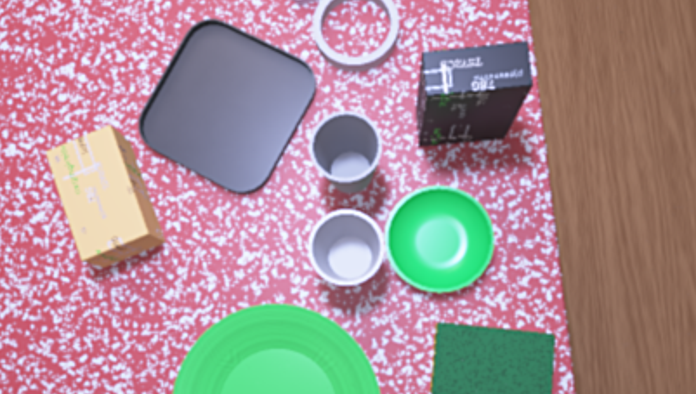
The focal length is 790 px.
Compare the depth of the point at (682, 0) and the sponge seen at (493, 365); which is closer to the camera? The sponge seen at (493, 365)
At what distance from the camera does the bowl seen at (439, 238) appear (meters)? 0.827 m
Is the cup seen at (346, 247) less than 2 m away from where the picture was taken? Yes
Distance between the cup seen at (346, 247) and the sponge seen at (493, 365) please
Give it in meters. 0.189 m
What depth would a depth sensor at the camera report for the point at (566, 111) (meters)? 1.506 m
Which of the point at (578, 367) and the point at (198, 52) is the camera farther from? The point at (578, 367)
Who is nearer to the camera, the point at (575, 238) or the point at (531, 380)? The point at (531, 380)
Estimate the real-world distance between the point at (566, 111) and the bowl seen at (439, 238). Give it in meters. 0.771 m
